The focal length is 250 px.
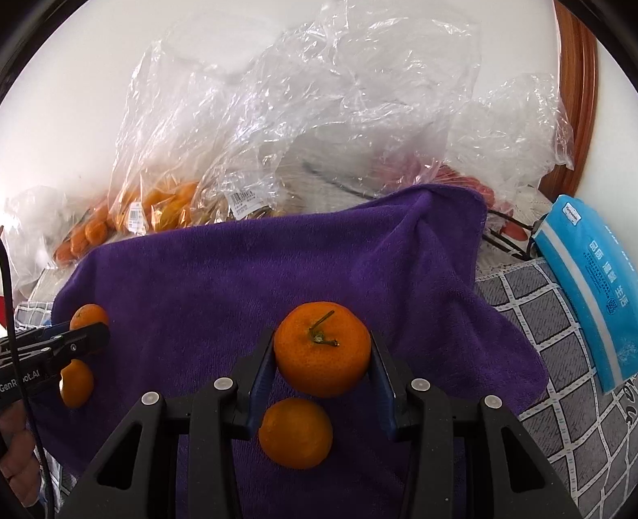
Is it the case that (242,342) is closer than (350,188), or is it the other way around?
(242,342)

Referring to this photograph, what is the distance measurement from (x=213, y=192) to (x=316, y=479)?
0.23 metres

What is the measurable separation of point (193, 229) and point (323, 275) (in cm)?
11.3

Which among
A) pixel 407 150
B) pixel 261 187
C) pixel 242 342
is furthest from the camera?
pixel 261 187

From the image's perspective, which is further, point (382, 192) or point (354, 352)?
point (382, 192)

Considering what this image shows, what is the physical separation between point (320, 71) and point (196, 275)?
182 mm

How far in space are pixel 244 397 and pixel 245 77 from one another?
275 mm

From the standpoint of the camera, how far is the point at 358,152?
0.18 m

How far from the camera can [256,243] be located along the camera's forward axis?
0.18 m

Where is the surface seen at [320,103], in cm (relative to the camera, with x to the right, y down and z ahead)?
(0.1, -11.3, 15.6)

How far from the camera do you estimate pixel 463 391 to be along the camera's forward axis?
8.8cm

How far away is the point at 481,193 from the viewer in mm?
198

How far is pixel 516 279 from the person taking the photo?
14.9cm

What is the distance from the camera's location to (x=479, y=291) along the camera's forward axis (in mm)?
153

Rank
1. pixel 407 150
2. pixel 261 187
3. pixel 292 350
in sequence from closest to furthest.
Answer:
pixel 292 350, pixel 407 150, pixel 261 187

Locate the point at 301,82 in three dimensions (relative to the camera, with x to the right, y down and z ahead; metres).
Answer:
(-0.013, -0.128, 0.148)

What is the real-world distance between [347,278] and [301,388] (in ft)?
0.31

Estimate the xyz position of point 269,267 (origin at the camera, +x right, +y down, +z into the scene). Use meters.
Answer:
(-0.036, 0.006, 0.184)

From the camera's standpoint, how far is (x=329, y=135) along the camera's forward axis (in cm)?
17.1

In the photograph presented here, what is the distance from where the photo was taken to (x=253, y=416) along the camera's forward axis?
0.07m

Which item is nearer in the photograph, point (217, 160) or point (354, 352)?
point (354, 352)

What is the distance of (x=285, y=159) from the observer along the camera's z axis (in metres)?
0.19
